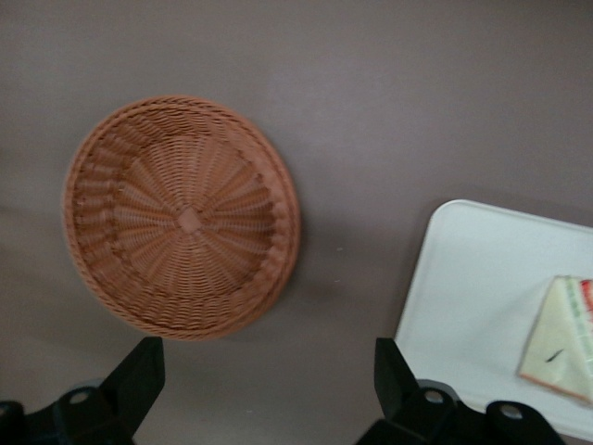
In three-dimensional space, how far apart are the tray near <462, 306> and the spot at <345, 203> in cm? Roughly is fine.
about 20 centimetres
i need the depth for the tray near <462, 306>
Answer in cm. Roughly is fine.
about 46 centimetres
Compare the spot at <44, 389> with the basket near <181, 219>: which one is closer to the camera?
the basket near <181, 219>
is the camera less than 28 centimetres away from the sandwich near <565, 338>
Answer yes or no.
no
